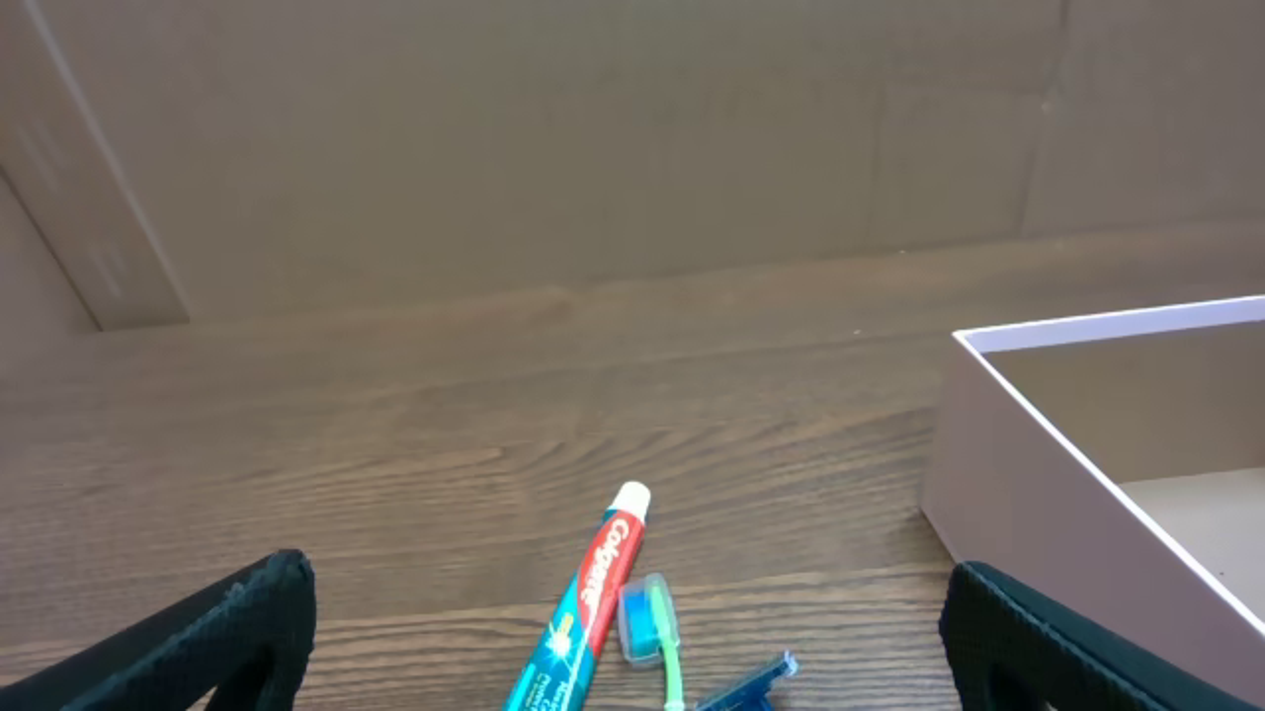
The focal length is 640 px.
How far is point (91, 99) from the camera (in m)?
0.51
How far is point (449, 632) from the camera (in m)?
0.29
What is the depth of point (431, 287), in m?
0.61
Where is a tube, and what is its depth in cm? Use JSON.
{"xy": [560, 644], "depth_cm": 25.9}
